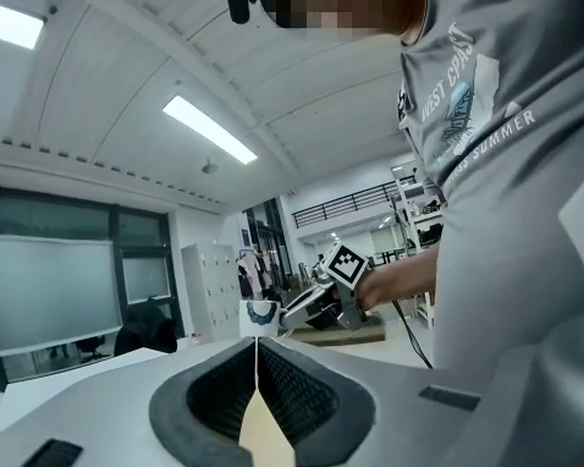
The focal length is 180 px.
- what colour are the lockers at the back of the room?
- the lockers are white or light grey.
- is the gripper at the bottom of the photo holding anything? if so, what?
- no, it looks empty
- Camera-wise, point (x=321, y=152) or the cup at (x=257, y=313), which is closer?
- The cup at (x=257, y=313).
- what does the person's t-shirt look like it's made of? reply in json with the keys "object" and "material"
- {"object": "t-shirt", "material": "fabric"}
- Along the viewing direction, how far away is point (x=213, y=317) in metres?
- About 2.42 meters.
